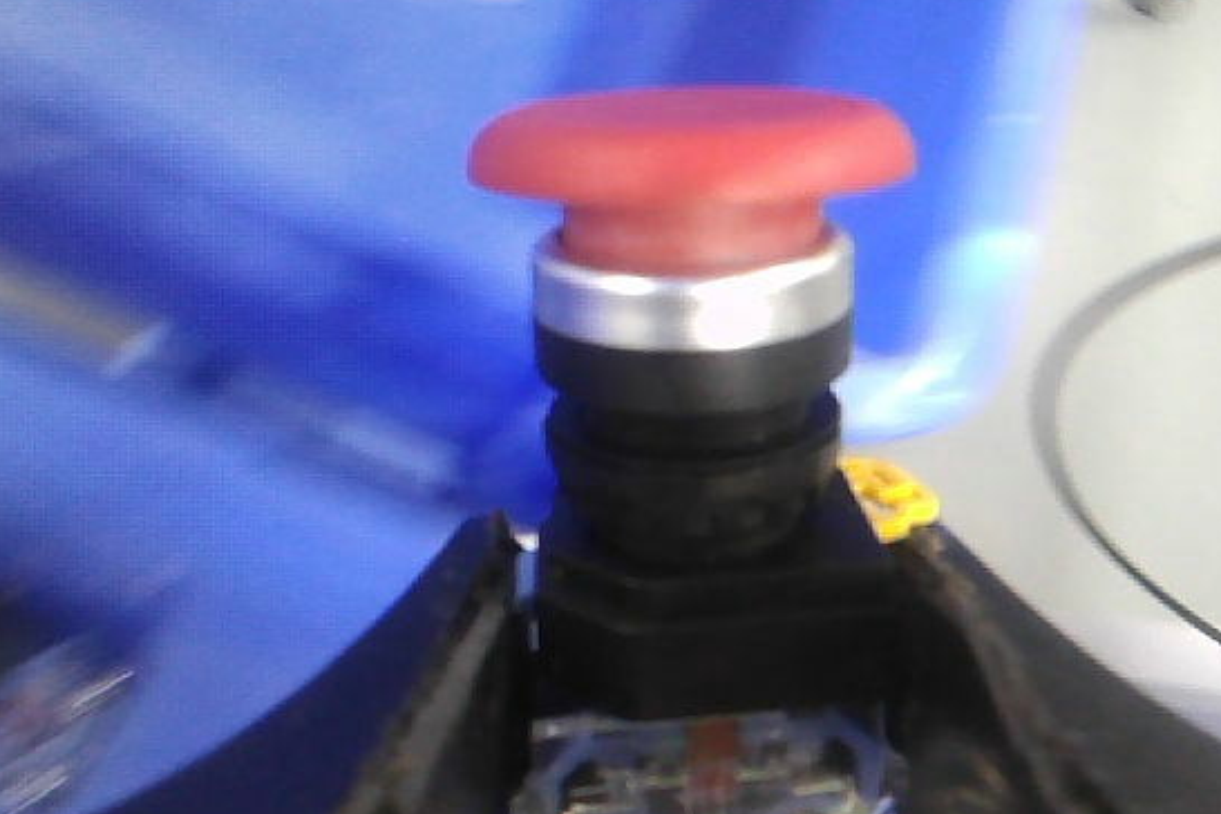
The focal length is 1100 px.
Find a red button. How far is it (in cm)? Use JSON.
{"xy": [680, 182], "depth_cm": 8.7}
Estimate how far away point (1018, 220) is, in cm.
23.0
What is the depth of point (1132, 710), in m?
0.08
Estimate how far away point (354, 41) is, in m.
0.39
